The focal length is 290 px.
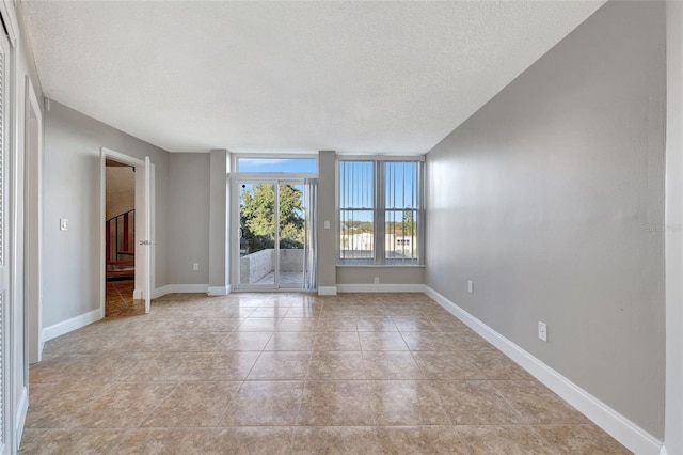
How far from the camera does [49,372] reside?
2285mm

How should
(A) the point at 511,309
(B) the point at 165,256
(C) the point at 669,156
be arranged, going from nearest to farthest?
1. (C) the point at 669,156
2. (A) the point at 511,309
3. (B) the point at 165,256

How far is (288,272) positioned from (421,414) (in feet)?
12.2

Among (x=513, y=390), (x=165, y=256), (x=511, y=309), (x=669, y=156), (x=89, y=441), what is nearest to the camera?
(x=669, y=156)

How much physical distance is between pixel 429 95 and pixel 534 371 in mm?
2497

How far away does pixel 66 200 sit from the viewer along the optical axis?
10.3 feet

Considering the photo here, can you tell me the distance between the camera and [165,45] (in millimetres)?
2043

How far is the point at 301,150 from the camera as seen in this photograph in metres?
4.78

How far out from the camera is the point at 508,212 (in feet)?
8.43

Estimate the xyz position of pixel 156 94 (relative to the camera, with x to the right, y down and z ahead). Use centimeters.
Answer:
(-177, -127, 279)

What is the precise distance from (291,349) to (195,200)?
11.3 feet

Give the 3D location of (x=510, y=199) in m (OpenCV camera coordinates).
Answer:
(1.47, -0.25, 2.54)

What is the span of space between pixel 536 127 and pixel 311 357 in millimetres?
2589

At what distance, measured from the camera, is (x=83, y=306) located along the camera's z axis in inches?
132

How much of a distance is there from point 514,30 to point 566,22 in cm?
28

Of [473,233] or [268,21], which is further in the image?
[473,233]

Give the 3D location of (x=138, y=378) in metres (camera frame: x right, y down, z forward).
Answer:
(-1.53, 1.13, 2.19)

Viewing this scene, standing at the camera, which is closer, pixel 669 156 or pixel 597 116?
pixel 669 156

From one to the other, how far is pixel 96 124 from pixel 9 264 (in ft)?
9.33

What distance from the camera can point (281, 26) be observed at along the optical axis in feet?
6.06

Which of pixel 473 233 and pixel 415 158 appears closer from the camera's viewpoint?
pixel 473 233

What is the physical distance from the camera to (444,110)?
317 centimetres

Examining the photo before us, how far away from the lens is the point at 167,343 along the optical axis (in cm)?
286
